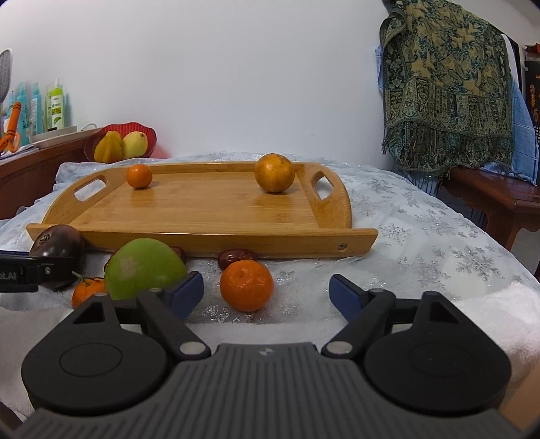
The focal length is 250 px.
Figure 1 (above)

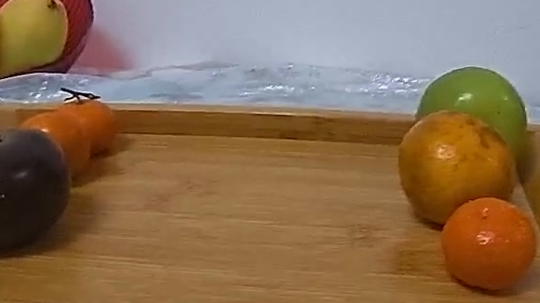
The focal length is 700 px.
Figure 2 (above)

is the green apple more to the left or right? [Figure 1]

left

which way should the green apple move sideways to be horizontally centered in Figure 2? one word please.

left

